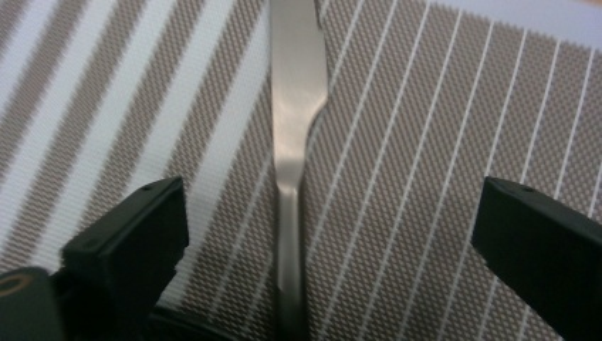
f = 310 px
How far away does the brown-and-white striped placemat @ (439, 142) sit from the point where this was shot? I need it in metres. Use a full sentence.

The brown-and-white striped placemat @ (439, 142) is at a depth of 0.114 metres.

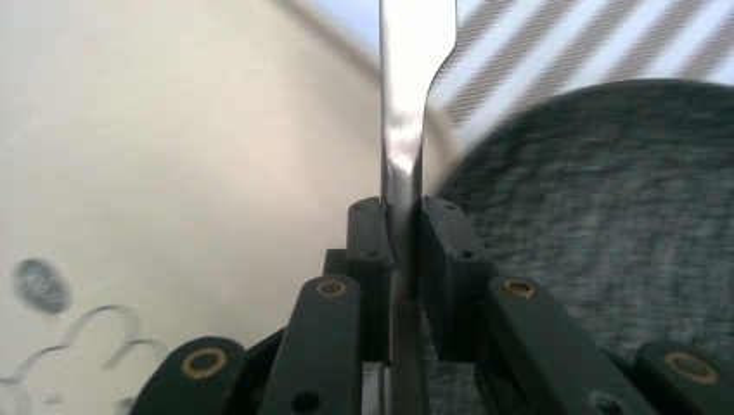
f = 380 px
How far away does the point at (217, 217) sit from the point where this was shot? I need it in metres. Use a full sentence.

The point at (217, 217) is at a depth of 0.176 metres.

